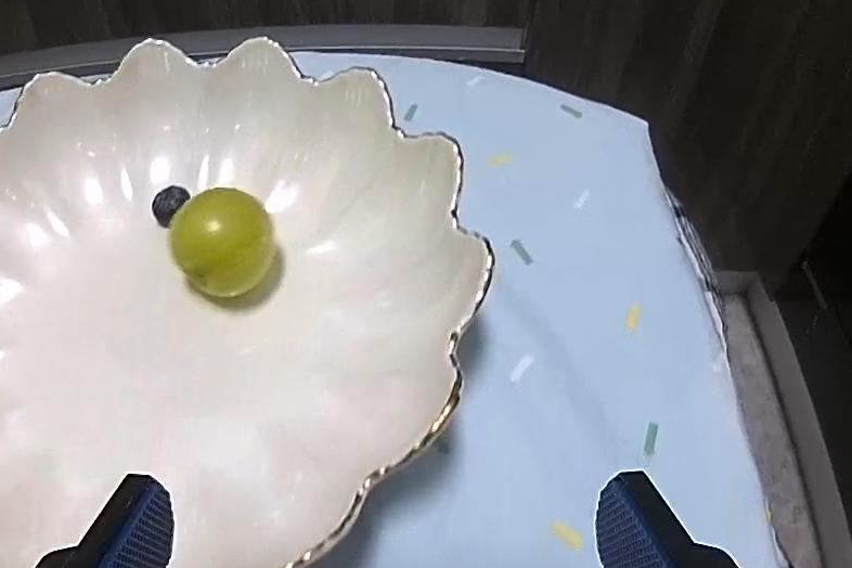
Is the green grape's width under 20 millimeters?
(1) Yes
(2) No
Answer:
2
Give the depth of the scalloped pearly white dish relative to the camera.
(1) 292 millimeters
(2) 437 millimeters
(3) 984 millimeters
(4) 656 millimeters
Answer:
1
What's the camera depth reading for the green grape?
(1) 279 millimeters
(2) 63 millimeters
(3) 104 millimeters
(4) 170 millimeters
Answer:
1
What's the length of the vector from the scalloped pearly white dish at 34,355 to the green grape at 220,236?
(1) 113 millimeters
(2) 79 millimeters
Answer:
1
